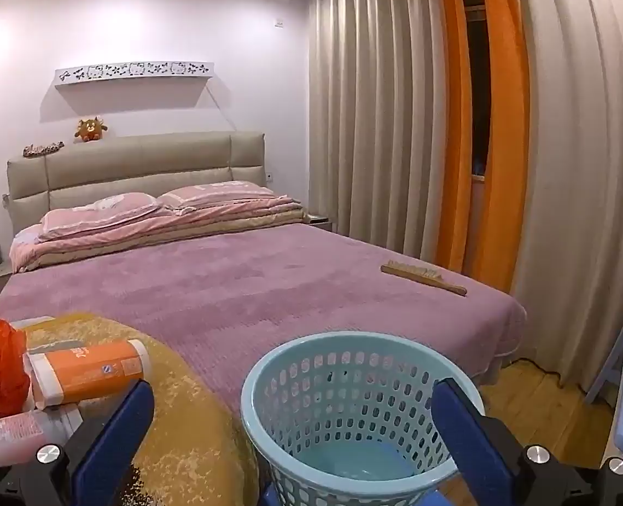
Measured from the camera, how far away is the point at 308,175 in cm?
306.7

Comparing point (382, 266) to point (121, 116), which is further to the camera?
point (121, 116)

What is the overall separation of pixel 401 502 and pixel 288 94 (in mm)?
3023

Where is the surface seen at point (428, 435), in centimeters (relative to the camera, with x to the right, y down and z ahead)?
(16.1, 23.9, 38.4)

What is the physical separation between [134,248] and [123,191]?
2.133 ft

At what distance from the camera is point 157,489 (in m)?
0.19

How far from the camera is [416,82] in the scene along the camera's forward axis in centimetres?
184.3

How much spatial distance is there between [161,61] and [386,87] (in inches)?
63.36

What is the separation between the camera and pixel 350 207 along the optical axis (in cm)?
258.8

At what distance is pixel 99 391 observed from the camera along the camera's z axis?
0.25 metres

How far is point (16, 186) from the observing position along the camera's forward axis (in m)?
1.53

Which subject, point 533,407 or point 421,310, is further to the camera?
point 533,407

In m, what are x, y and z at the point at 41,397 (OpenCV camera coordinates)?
(-0.237, 0.119, 0.203)

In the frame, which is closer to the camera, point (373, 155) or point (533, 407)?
point (533, 407)

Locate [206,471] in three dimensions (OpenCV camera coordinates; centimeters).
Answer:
(-8.4, 17.3, 21.8)

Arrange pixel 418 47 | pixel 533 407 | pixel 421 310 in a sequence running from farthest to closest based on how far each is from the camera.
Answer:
1. pixel 418 47
2. pixel 533 407
3. pixel 421 310

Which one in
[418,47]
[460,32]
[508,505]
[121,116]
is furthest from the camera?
[121,116]

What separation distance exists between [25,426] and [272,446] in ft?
0.77

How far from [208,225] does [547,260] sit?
5.938 feet

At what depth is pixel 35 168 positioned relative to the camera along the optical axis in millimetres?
1590

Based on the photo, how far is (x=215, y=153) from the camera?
2.37 m

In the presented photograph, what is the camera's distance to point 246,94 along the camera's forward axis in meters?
2.57

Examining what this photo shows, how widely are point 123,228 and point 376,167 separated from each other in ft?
5.43
